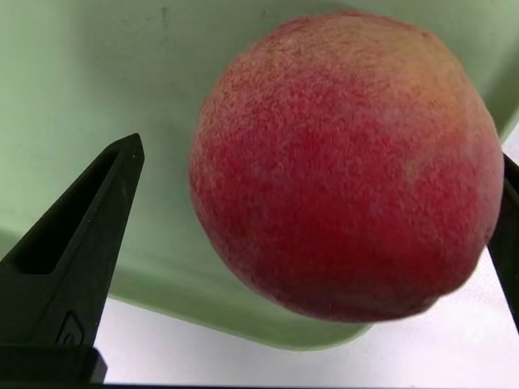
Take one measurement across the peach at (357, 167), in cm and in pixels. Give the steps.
True span ≈ 6.3 cm
Edge pixels: (192, 142), (502, 190)
Span in the image = √((502 − 192)² + (190 − 142)²) = 314 px
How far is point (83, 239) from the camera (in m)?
0.080
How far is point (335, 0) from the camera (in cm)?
11.8
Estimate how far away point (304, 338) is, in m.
0.183
